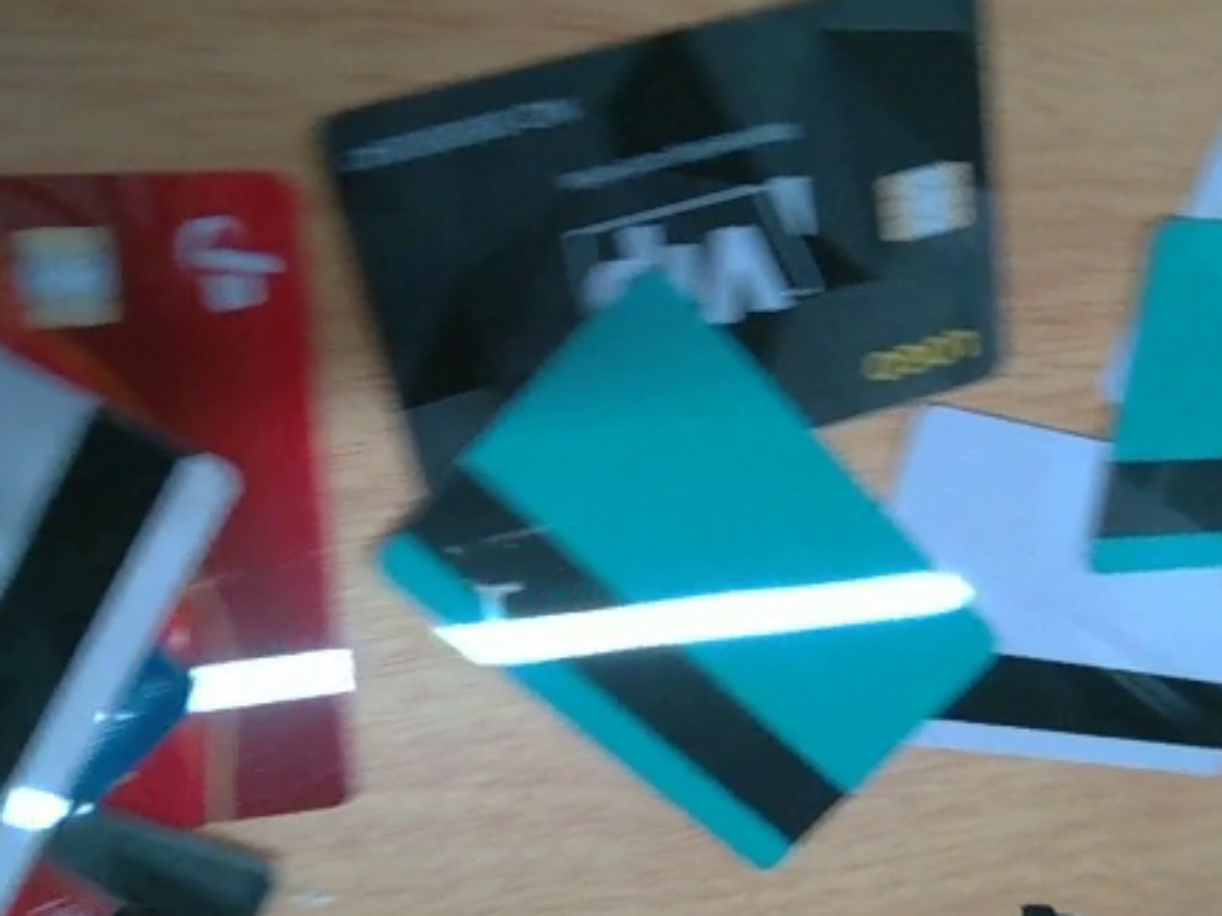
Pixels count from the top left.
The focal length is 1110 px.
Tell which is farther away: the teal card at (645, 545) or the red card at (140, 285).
The teal card.
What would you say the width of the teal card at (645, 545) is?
53mm.
